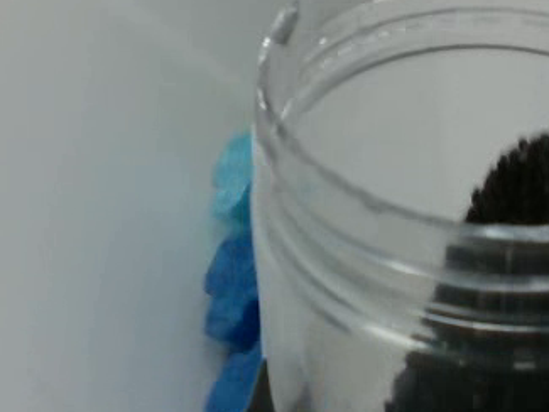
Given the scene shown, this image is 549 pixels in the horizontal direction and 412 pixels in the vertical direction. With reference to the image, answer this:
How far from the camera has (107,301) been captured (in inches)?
31.37

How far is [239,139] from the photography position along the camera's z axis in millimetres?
983

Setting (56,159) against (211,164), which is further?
(211,164)

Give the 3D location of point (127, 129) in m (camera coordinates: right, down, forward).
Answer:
(-0.139, -0.072, 0.970)

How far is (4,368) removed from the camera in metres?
0.688

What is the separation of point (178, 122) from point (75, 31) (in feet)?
0.435

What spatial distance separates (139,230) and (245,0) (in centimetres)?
28.9

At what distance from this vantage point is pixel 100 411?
2.361ft

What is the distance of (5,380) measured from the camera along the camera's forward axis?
2.239 feet

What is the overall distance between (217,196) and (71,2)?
24.4 centimetres

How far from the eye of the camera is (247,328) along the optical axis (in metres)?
0.792

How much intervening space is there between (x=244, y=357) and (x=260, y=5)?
427 millimetres

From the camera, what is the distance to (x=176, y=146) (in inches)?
39.81

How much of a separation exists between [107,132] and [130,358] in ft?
0.832

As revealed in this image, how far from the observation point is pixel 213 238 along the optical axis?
0.946 meters

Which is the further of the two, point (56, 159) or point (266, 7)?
point (266, 7)

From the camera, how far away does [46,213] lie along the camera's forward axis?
81.6 cm

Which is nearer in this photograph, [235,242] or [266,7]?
[235,242]

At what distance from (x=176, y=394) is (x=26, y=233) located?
0.169 metres

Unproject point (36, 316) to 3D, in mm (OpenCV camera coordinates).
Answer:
(-173, 80, 738)

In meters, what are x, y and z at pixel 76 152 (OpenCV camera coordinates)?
(-0.172, -0.046, 0.893)
